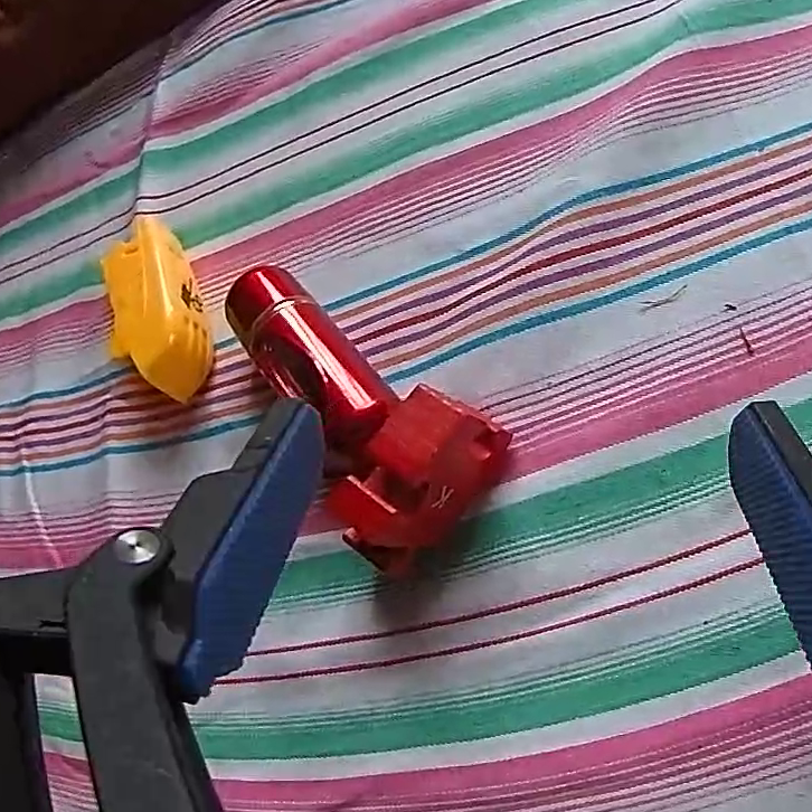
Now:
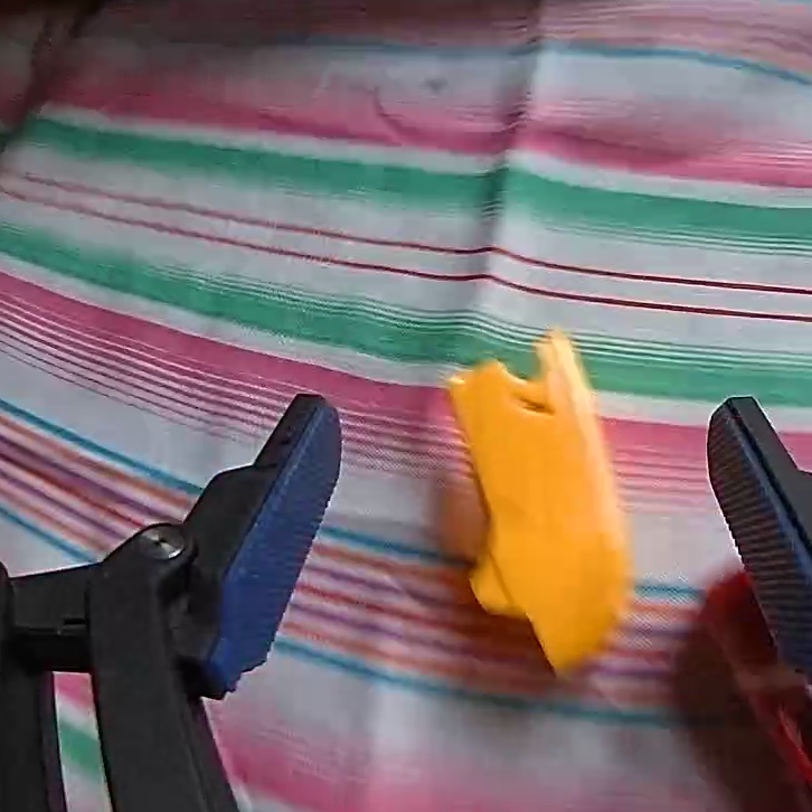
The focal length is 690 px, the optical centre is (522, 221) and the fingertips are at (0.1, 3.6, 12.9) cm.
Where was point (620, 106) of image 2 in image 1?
[199, 89]
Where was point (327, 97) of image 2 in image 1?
[67, 169]
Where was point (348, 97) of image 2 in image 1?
[77, 164]
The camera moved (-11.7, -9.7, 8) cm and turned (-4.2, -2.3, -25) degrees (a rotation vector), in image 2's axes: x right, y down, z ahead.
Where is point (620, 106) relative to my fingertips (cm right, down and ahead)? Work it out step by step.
Match in image 1: (199, 89)
Lens distortion: too large to triangulate
Depth ~ 19.5 cm
Right of the camera = (x - centre x) * depth / focal length = (620 - 522) * 19.5 / 690 = 2.8 cm
Down from the camera = (y - centre y) * depth / focal length = (106 - 221) * 19.5 / 690 = -3.2 cm
From the fingertips = (right, down, depth) - fingertips = (2.8, -3.2, 19.5) - (0.1, 3.6, 12.9) = (2.7, -6.8, 6.6) cm
Between the fingers? no
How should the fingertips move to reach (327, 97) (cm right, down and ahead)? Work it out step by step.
Match in image 1: (67, 169)
Lens distortion: too large to triangulate
Depth ~ 20.9 cm
Right of the camera ~ -6.2 cm
Down from the camera ~ -3.9 cm
From the fingertips = (right, down, depth) - fingertips = (-6.2, -3.9, 20.9) - (0.1, 3.6, 12.9) = (-6.3, -7.5, 8.0) cm
Between the fingers? no
